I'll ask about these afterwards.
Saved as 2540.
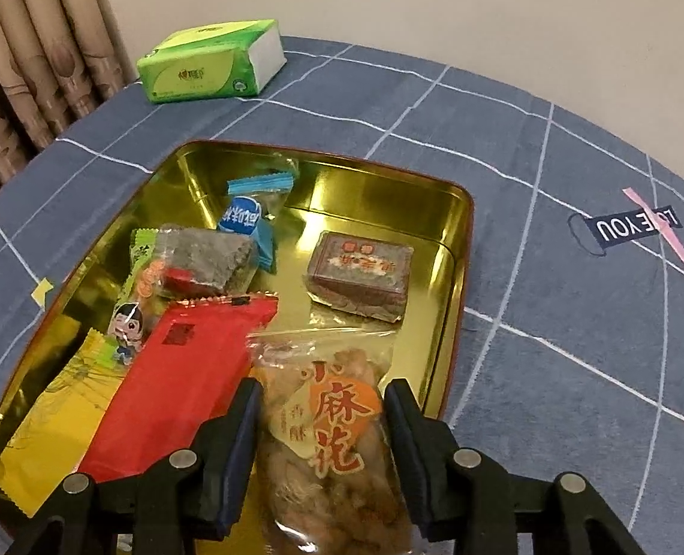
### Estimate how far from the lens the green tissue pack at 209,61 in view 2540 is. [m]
0.295 m

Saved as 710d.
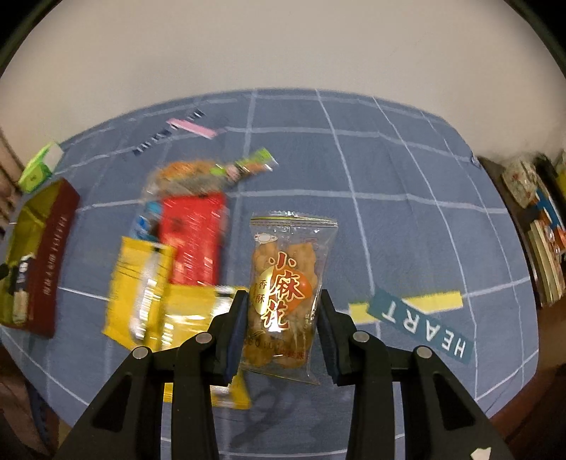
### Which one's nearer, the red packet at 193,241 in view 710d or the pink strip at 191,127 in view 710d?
the red packet

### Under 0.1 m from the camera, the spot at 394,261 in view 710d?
no

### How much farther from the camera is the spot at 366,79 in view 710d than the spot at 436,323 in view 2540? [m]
0.153 m

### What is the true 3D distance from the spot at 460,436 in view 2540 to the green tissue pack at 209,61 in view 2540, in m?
0.362 m

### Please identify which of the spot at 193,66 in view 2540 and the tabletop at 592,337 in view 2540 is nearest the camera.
the tabletop at 592,337 in view 2540

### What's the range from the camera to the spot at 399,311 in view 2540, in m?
0.177 m

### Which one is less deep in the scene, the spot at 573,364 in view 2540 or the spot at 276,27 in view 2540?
the spot at 573,364 in view 2540

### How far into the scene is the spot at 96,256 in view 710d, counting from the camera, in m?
0.191 m

